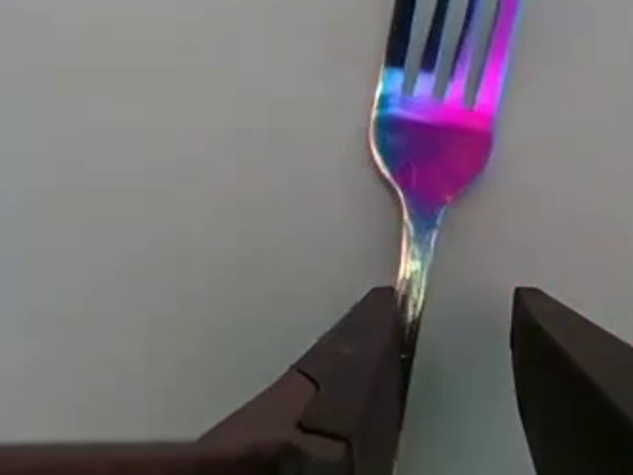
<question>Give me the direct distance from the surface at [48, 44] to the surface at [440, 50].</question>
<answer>73 millimeters</answer>
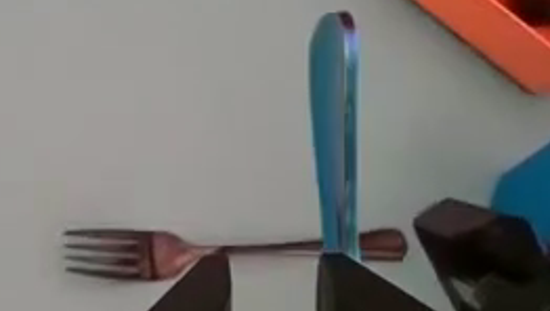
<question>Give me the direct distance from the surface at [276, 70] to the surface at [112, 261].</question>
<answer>162 millimeters</answer>
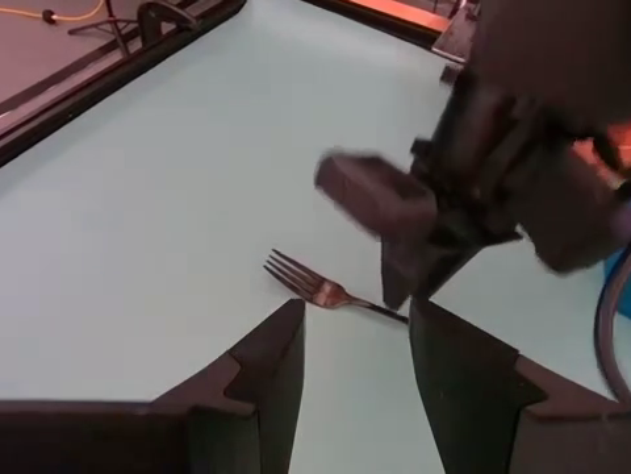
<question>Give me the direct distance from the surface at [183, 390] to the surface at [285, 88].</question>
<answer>490 millimeters</answer>
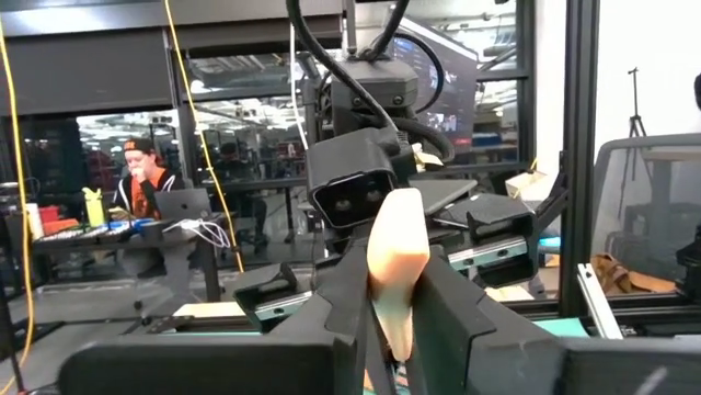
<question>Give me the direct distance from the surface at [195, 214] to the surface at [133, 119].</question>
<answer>1741 millimeters</answer>
